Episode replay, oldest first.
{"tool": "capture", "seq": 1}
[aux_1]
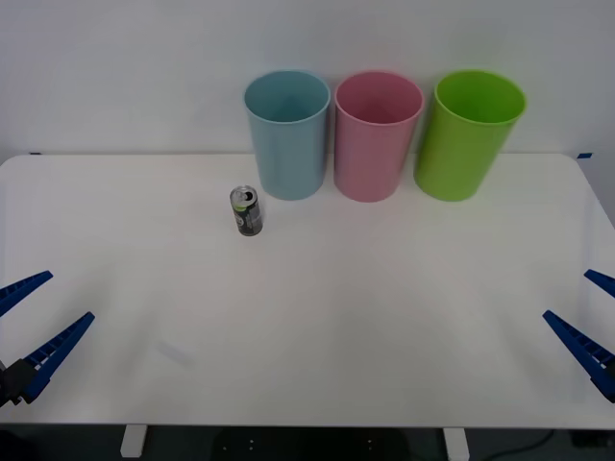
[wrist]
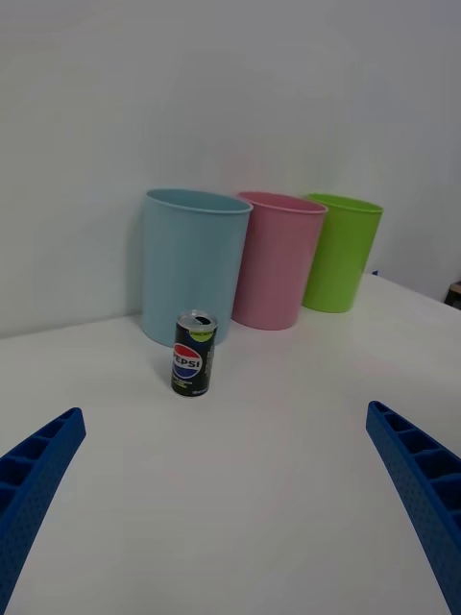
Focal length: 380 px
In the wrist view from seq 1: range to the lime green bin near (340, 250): 73.6 centimetres.
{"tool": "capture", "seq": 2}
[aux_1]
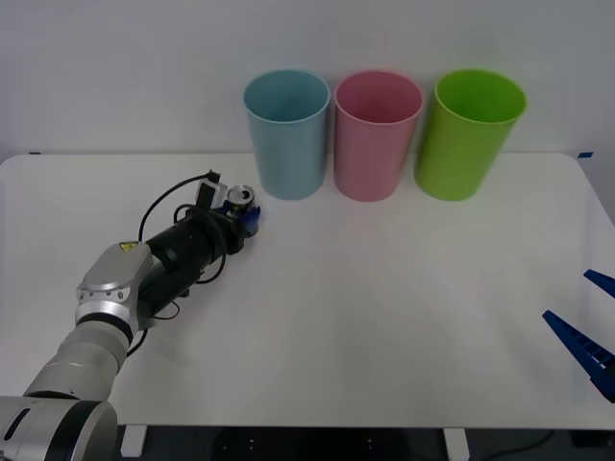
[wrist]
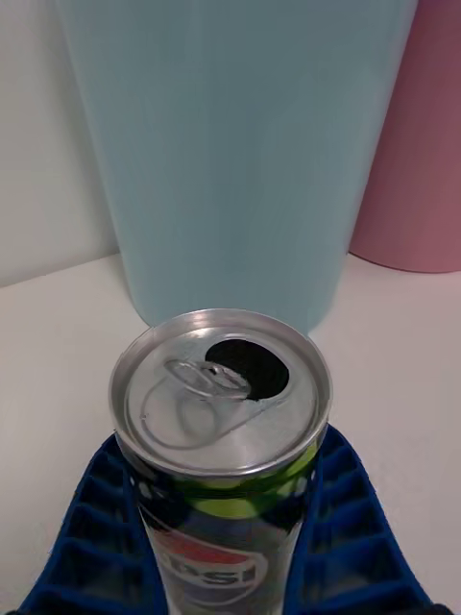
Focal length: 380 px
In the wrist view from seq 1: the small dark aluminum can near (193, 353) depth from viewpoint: 46.5 centimetres.
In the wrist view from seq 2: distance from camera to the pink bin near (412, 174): 24.1 centimetres.
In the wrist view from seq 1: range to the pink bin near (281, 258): 63.6 centimetres.
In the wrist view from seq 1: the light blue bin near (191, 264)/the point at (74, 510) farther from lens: The light blue bin near (191, 264).
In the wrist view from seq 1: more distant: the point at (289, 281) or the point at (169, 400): The point at (289, 281).
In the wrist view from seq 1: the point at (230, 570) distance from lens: 30.2 centimetres.
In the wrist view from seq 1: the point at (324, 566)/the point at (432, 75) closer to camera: The point at (324, 566).
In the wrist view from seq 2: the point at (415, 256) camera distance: 27.7 centimetres.
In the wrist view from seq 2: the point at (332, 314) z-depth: 25.8 centimetres.
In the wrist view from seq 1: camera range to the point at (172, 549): 31.0 centimetres.
